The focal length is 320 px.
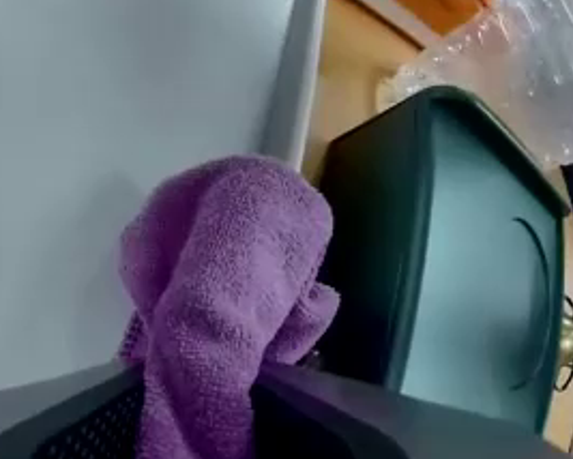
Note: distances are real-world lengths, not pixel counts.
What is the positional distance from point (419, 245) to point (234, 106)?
0.11 m

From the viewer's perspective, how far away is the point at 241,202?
102mm

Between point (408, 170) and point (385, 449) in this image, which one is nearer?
point (385, 449)

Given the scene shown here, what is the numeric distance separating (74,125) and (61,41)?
0.05 m

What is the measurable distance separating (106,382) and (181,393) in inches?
0.84

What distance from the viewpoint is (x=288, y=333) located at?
11.3 centimetres

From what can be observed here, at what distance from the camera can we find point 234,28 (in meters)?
0.16

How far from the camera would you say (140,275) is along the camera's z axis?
0.10 meters

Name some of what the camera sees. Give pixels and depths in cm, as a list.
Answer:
- purple cloth [219, 309]: 9.1 cm
- dark green box [456, 245]: 13.1 cm

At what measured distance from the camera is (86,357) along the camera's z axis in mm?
111

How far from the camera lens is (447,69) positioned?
19.2cm

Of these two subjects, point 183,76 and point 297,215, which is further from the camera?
point 183,76

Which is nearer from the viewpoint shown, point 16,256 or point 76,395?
point 76,395

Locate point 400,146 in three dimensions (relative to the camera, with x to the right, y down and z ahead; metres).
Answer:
(0.053, -0.037, 0.146)

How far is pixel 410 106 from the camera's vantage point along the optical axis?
145 mm

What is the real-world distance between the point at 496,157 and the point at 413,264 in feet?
0.27

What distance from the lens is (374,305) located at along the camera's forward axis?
0.420ft

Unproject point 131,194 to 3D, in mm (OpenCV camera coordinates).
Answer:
(-66, -15, 126)
